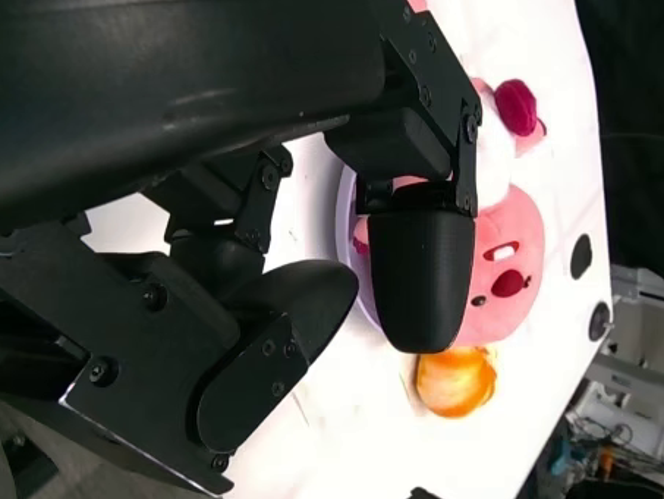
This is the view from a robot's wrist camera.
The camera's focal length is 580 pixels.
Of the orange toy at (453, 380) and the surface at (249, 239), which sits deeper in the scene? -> Farther: the orange toy at (453, 380)
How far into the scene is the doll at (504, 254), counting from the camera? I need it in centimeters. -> I'd say 34.8 centimeters.
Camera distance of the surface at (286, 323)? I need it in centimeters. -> Looks like 11.1 centimeters.
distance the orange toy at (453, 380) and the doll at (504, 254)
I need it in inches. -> Somewhere around 6.3 inches.
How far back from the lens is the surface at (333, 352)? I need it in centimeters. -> 41.3 centimeters or so.
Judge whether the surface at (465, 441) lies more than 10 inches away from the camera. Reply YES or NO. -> YES
